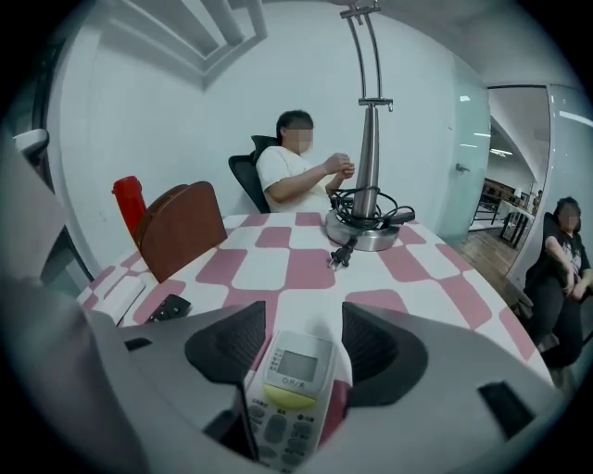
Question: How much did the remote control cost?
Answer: The photo can't tell.

Question: what depth is the point at x=373, y=126 at
(Unit: millimetres) No need to be exact. Reply in plain English.
Answer: The point at x=373, y=126 has a depth from the camera of 178 mm.

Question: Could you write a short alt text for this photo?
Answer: A gripper holds a remote control over a checkered table, with two people seated in the room.

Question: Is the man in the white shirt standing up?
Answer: No, he is sitting in a chair.

Question: What's the spatial distance between the point at x=234, y=246 and the person seen at x=295, y=170, in millimetres? No need to be exact. Reply in plain English.
Answer: distance from the point at x=234, y=246 to the person seen at x=295, y=170 is roughly 571 mm

Question: How far back from the lens is the point at x=234, y=246, in millimetres? No need to be exact. Reply in plain English.
Answer: From the lens, the point at x=234, y=246 is about 255 mm away.

Question: how far away is the person seen at x=295, y=170 from the camera in this shot
(Unit: millimetres) No need to be exact. Reply in plain English.
Answer: Measured from the camera, the person seen at x=295, y=170 is 689 mm away.

